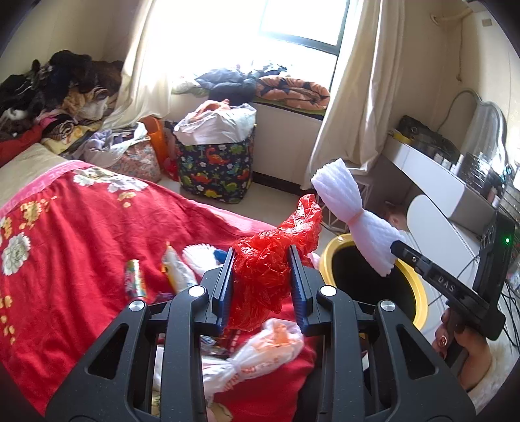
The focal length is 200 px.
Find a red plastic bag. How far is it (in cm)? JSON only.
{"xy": [260, 266], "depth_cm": 10.2}
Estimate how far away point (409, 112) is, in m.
1.031
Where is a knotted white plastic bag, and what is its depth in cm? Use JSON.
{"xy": [372, 233], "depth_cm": 19.9}
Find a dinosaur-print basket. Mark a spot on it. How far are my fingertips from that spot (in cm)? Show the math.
Where the fingertips would meet: pixel (259, 258), depth ≈ 13.1 cm
Dinosaur-print basket: pixel (219, 172), depth ≈ 115.6 cm
Ahead = object depth - fingertip depth = 115.6 - 13.1 = 102.5 cm
Right of the fingertips ≈ -23.8 cm
Down from the fingertips ≈ -23.8 cm
Total distance = sqrt(ahead^2 + right^2 + down^2) = sqrt(102.5^2 + (-23.8)^2 + (-23.8)^2) = 107.9 cm
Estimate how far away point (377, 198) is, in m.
1.347
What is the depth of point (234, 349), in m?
0.189
